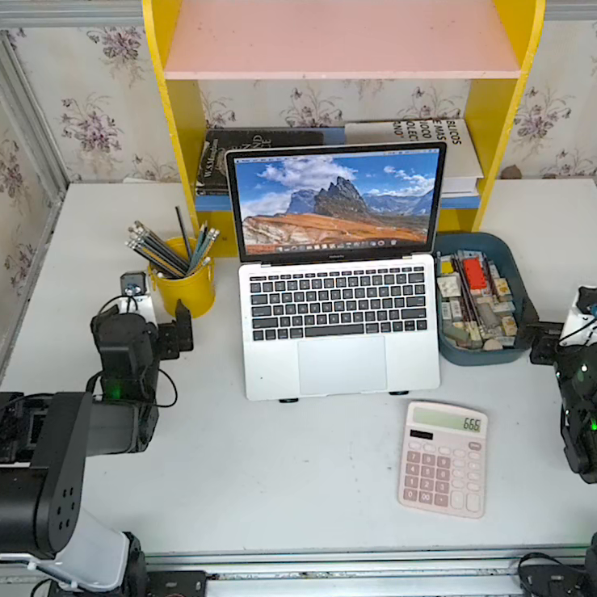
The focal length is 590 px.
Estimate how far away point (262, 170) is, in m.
0.803
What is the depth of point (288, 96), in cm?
112.9
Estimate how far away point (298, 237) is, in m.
0.884
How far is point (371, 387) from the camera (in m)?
0.922
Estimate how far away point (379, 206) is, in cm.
85.9
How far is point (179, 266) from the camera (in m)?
0.986
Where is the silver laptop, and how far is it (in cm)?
(339, 245), 90.6 cm
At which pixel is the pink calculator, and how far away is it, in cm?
(448, 436), 86.5 cm
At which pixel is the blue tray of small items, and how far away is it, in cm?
(471, 269), 105.2 cm
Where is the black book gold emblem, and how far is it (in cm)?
(218, 140), 106.8 cm
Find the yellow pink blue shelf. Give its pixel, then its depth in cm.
(199, 35), 85.6 cm
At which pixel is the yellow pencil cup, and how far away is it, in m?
(196, 289), 0.962 m
